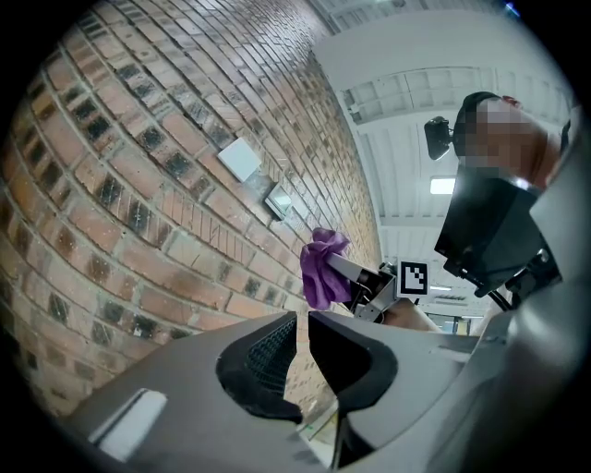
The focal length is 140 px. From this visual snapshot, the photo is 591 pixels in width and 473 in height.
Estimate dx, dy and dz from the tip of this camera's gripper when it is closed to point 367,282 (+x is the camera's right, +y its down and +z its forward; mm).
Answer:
(112, 25, 107)

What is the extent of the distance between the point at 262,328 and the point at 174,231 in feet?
0.870

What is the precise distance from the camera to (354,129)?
1023mm

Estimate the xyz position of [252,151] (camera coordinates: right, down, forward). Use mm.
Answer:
(-118, -225, 330)

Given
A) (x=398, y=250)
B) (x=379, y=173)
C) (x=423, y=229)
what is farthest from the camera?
(x=398, y=250)

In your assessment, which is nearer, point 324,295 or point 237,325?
point 237,325

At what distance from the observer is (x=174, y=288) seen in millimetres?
215

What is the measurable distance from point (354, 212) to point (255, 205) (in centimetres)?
79.9

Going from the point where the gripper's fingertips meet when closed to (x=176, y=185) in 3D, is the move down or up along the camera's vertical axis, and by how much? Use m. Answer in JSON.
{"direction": "up", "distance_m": 0.153}

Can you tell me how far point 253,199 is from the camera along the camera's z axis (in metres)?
0.352

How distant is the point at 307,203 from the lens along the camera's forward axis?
529mm

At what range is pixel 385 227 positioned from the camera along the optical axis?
194.9 cm

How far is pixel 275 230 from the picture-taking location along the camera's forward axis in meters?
0.414

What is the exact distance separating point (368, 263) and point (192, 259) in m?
1.505

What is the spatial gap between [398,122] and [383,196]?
3.285 feet

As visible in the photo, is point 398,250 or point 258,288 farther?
point 398,250

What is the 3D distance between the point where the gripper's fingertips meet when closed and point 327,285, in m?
0.146

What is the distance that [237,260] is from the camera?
324mm

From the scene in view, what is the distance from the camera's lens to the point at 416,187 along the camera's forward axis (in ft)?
4.449

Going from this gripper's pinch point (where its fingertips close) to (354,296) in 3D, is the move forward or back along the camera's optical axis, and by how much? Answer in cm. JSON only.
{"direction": "forward", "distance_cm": 12.5}

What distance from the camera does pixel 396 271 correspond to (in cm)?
20.4

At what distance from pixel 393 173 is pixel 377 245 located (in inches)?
36.77

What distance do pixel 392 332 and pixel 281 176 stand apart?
44.9 centimetres

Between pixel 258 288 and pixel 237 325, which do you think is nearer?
pixel 237 325

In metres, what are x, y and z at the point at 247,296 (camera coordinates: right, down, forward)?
(-0.133, 0.159, 0.342)

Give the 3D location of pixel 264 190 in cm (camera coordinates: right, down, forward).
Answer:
(-9.1, -12.9, 37.7)

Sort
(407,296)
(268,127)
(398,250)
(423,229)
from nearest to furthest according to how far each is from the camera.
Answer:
(407,296), (268,127), (423,229), (398,250)
